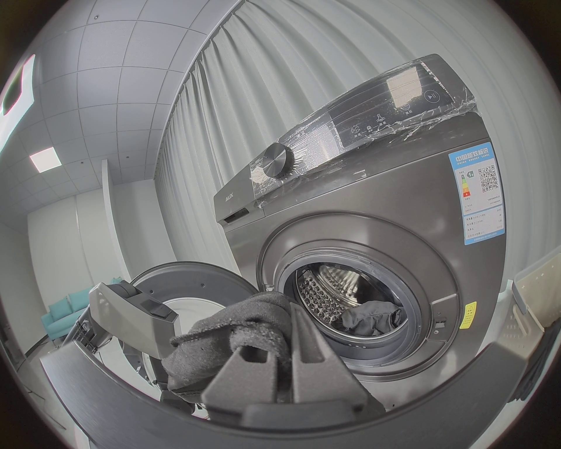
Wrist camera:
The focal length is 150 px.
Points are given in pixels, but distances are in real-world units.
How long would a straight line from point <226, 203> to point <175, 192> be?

258.0 cm.

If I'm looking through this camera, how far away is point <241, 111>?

96.8 cm.

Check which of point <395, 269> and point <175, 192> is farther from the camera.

Point <175, 192>.

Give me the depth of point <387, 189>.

16.1 cm.

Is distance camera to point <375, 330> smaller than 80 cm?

Yes.

